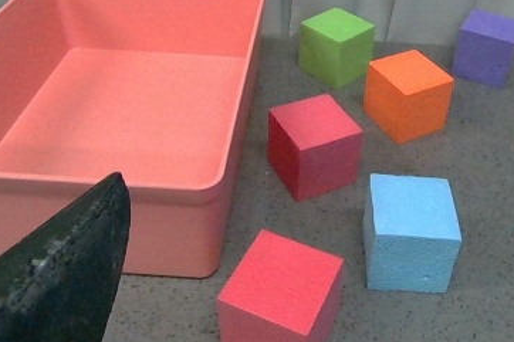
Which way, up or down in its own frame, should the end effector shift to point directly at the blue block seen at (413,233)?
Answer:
down
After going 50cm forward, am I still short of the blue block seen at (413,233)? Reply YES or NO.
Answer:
NO
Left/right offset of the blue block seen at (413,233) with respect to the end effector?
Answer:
right by 6.1cm
